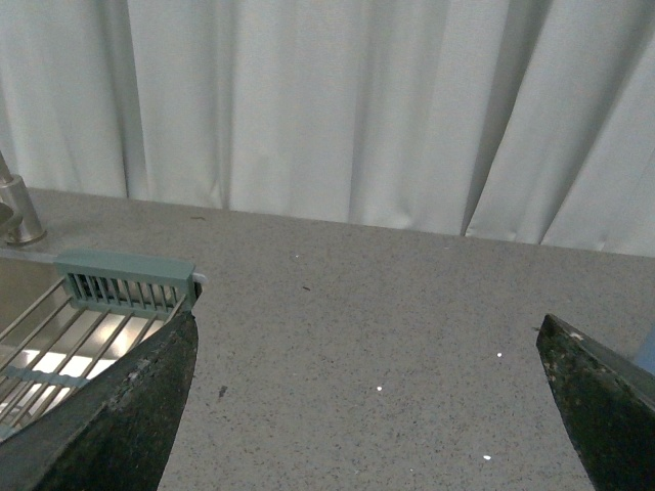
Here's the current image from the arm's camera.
The distance from the tap at (15, 210) to pixel (508, 75) is 703mm.
The tap at (15, 210) sits 567mm from the camera.
A straight line from pixel (191, 125) to pixel (480, 93) would be 423mm long.
The estimated distance from pixel (30, 439) to pixel (250, 136) is 608mm.
The camera depth at pixel (134, 230) is 634mm.
The estimated depth of pixel (250, 136) from the camera is 628mm.
Pixel (191, 125) has a depth from the camera of 629mm.
